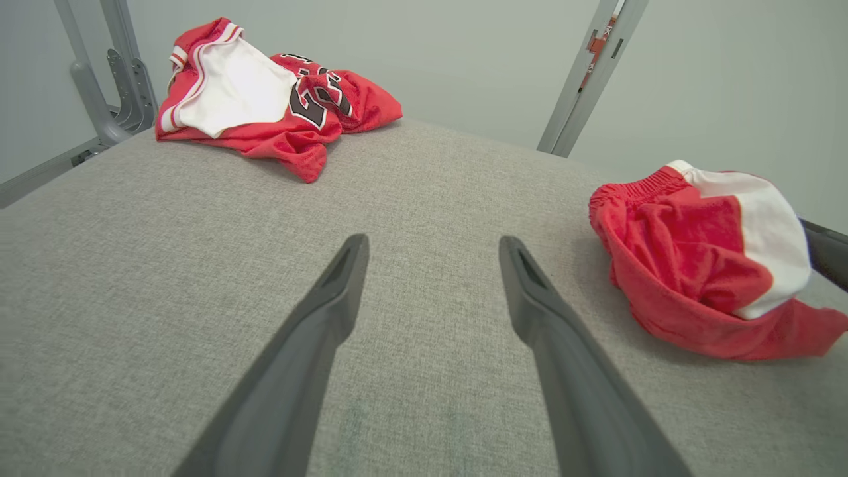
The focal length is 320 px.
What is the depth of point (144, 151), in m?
0.278
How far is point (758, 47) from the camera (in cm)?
55.1
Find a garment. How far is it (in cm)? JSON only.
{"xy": [699, 229], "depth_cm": 19.7}
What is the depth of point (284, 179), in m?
0.267
